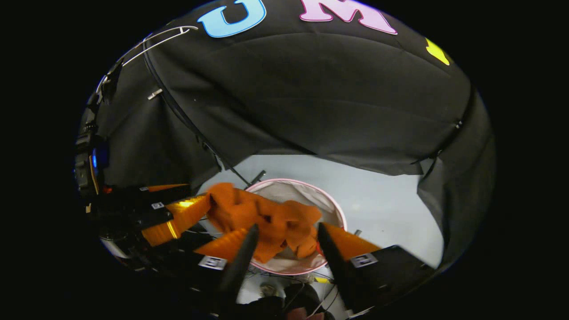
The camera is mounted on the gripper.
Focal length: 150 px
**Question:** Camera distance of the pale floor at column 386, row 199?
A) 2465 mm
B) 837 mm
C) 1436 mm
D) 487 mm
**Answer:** B

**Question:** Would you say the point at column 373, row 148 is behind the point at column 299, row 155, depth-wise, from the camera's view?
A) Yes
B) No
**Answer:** B

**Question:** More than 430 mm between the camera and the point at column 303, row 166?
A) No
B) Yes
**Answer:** B

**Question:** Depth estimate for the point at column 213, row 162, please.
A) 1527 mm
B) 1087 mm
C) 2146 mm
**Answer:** B

